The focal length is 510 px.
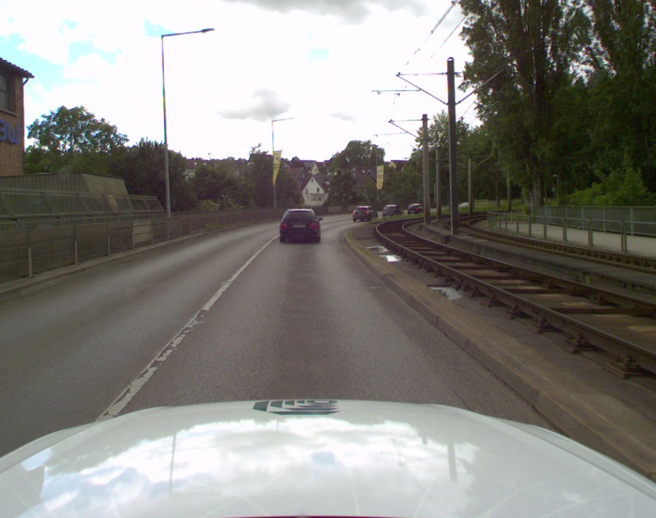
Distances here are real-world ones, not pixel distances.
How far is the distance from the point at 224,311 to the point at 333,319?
1.69 m

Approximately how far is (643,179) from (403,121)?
42.9ft

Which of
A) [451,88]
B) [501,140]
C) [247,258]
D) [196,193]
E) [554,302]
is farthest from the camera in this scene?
[196,193]

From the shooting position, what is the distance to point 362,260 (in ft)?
48.0

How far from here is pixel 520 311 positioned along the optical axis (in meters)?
6.75

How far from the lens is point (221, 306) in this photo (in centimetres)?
798

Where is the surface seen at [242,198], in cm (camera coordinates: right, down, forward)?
(-969, -665, 5539)

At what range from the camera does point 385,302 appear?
8.40m

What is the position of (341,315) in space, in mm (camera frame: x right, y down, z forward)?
(143, 763, 7396)

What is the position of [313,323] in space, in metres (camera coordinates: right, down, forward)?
(-0.24, 0.82, 6.89)

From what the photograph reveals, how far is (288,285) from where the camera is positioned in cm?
1011

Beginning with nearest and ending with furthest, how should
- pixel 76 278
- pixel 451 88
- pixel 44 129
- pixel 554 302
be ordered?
pixel 554 302 → pixel 76 278 → pixel 451 88 → pixel 44 129

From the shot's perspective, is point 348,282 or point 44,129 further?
point 44,129

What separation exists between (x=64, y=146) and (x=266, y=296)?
4650 centimetres

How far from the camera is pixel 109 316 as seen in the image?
7.22 m

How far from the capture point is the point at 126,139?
158 feet

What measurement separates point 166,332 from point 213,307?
1.66m

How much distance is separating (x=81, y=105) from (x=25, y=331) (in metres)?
47.1

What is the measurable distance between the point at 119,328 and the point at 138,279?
15.3 feet

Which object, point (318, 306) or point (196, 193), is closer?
point (318, 306)

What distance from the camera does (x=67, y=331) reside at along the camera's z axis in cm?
639

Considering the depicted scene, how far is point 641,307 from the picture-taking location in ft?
21.5

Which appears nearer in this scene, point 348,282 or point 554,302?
point 554,302
